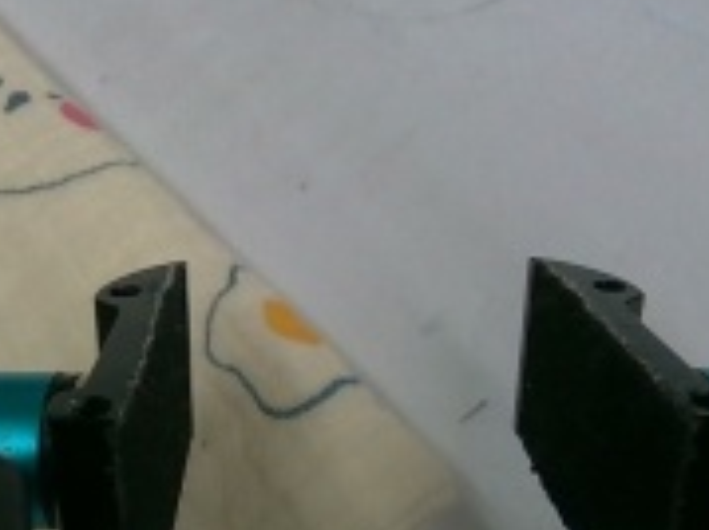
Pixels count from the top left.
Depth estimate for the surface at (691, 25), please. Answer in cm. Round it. 16 centimeters, roughly.
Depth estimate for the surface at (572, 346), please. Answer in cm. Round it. 9 centimeters, roughly.
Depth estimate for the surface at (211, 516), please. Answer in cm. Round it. 11 centimeters, roughly.
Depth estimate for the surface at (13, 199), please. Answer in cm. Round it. 12 centimeters, roughly.
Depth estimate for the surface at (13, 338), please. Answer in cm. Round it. 11 centimeters, roughly.
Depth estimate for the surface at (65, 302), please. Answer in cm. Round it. 11 centimeters, roughly.
